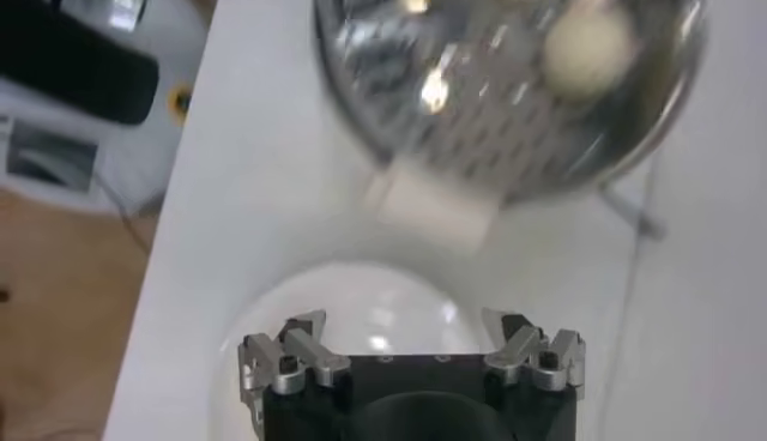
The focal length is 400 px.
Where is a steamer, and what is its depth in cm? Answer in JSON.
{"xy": [503, 121], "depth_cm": 33.8}
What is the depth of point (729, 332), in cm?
53.1
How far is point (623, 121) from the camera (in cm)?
33.3
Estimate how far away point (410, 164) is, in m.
0.27
